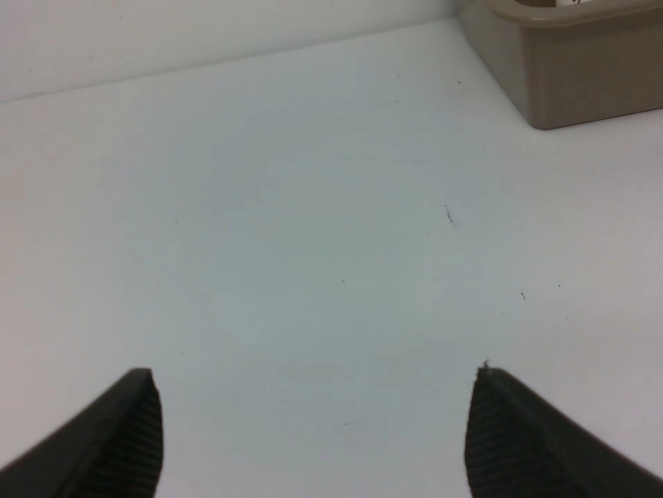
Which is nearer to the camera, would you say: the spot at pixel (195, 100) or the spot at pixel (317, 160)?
spot at pixel (317, 160)
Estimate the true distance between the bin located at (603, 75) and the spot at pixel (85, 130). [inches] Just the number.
14.9
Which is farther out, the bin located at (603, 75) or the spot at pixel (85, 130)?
spot at pixel (85, 130)
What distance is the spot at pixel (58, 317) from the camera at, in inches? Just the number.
13.6
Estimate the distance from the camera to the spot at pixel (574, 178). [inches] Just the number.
15.0
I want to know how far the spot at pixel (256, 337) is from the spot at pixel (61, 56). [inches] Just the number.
14.3
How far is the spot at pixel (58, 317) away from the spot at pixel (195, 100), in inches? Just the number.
9.3
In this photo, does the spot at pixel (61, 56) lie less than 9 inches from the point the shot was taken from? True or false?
False
